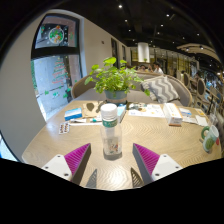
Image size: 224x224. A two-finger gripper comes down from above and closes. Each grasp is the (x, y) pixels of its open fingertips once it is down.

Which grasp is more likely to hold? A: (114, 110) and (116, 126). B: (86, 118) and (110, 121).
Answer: A

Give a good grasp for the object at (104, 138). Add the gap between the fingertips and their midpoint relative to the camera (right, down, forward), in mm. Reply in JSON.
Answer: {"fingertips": [[96, 118], [122, 120]], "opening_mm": 64, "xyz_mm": [-8, 18, 212]}

